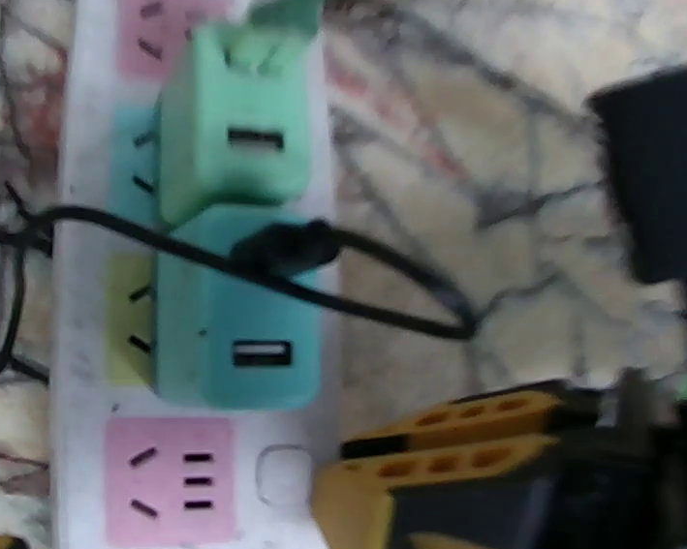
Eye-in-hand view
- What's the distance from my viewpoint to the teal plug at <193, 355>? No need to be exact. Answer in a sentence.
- The camera is separated from the teal plug at <193, 355> by 125 mm.
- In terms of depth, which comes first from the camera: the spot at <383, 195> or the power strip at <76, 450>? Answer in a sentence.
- Measured from the camera, the closer of the spot at <383, 195> and the power strip at <76, 450> is the power strip at <76, 450>.
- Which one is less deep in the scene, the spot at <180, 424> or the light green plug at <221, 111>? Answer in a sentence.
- Measured from the camera, the closer of the spot at <180, 424> and the light green plug at <221, 111> is the light green plug at <221, 111>.
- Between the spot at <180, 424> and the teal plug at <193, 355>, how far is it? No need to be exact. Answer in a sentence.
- The segment joining the teal plug at <193, 355> and the spot at <180, 424> has a length of 40 mm.
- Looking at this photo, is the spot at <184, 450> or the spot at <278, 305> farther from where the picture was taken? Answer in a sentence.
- Between the spot at <184, 450> and the spot at <278, 305>, the greater distance from the camera belongs to the spot at <184, 450>.
